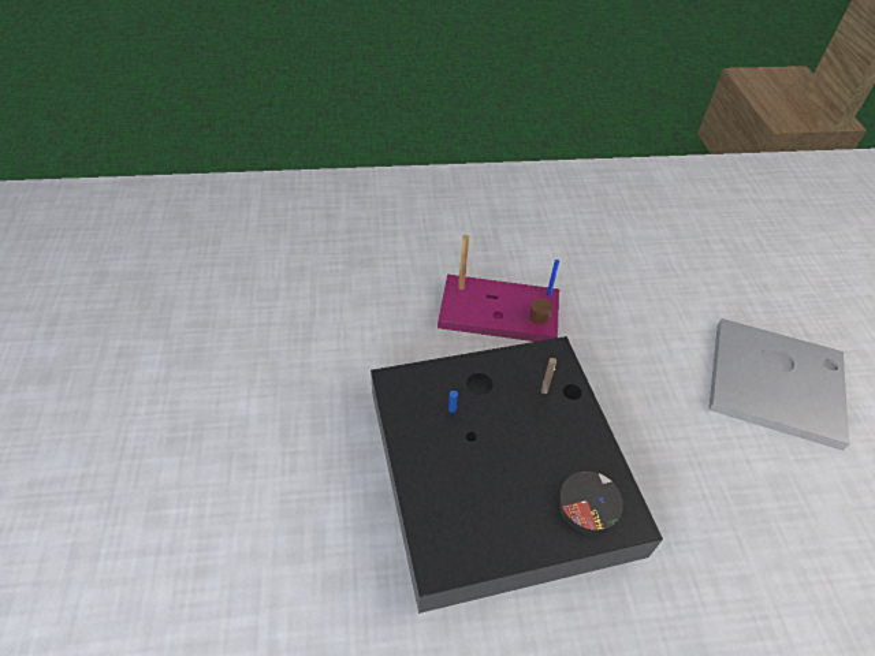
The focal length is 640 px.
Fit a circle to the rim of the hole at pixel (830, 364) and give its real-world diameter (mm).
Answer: 12
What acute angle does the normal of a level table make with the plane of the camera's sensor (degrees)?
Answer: 50
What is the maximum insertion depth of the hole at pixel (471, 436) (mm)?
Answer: 9
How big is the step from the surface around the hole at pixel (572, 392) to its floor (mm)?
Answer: 17
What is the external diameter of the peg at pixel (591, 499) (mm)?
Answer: 40
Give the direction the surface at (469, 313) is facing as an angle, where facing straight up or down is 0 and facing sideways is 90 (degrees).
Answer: 0
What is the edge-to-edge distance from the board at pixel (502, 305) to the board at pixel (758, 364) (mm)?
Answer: 128
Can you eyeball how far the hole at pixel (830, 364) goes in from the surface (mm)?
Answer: 5
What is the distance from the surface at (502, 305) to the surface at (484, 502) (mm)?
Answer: 195
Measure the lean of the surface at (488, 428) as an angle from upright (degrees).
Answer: 90
